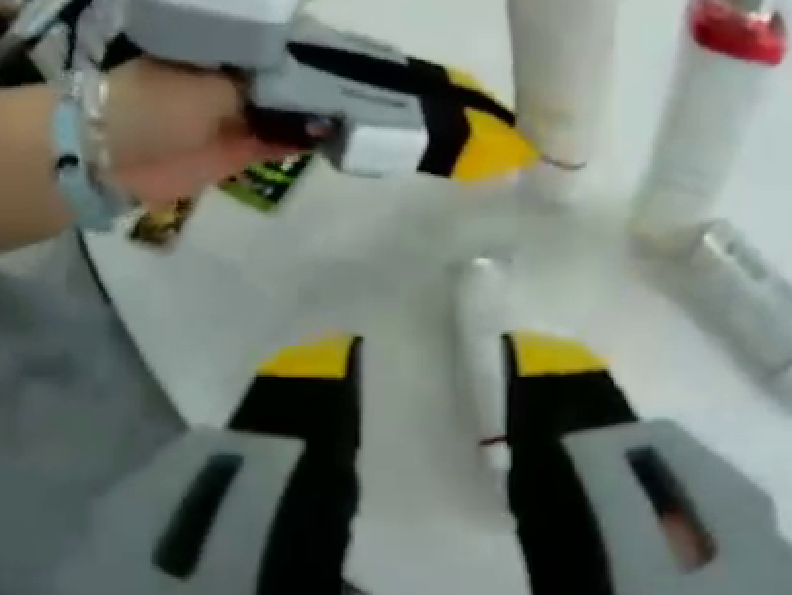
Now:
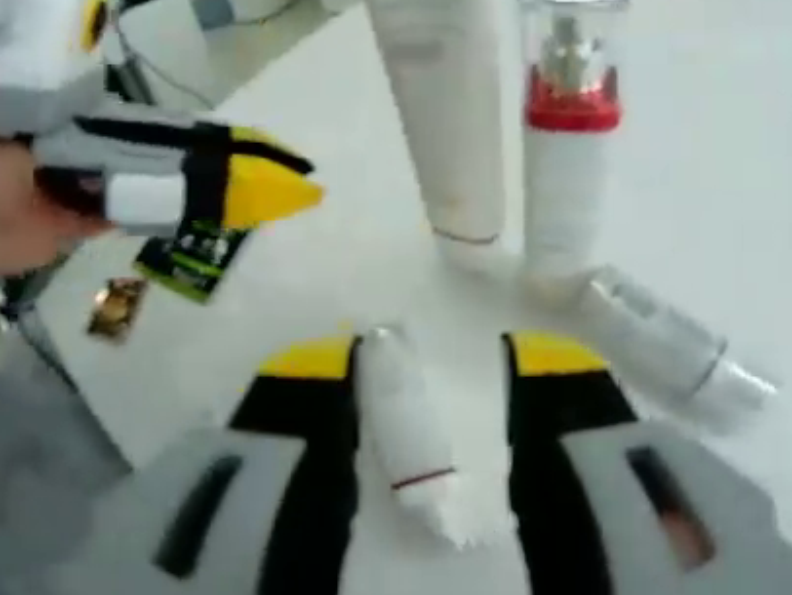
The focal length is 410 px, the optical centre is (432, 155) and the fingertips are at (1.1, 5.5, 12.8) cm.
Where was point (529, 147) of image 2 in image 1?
[685, 65]
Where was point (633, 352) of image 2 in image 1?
[734, 316]
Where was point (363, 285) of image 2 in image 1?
[452, 208]
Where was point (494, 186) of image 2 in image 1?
[598, 113]
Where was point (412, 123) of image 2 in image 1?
[522, 21]
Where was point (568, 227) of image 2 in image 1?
[706, 164]
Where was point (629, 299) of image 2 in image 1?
[741, 259]
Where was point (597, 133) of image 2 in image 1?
[761, 65]
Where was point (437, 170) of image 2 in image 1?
[548, 77]
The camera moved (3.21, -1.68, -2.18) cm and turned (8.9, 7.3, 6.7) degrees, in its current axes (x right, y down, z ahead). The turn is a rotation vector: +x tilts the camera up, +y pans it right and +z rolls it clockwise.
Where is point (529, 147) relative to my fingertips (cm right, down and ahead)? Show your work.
Match in image 1: (685, 65)
Lens distortion: too large to triangulate
Depth ≈ 15.6 cm
Right of the camera = (x − centre x) × depth / focal length = (529 − 432) × 15.6 / 410 = 3.7 cm
Down from the camera = (y − centre y) × depth / focal length = (147 − 155) × 15.6 / 410 = -0.3 cm
From the fingertips = (right, down, depth) − fingertips = (3.7, -0.3, 15.6) − (1.1, 5.5, 12.8) = (2.6, -5.8, 2.8) cm
If I closed now, would that point be between the fingertips? no
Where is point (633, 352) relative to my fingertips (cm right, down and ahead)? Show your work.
Match in image 1: (734, 316)
Lens distortion: too large to triangulate
Depth ≈ 16.7 cm
Right of the camera ≈ 9.9 cm
Down from the camera ≈ 9.7 cm
From the fingertips = (right, down, depth) − fingertips = (9.9, 9.7, 16.7) − (1.1, 5.5, 12.8) = (8.8, 4.2, 3.9) cm
If I closed now, would that point be between the fingertips? no
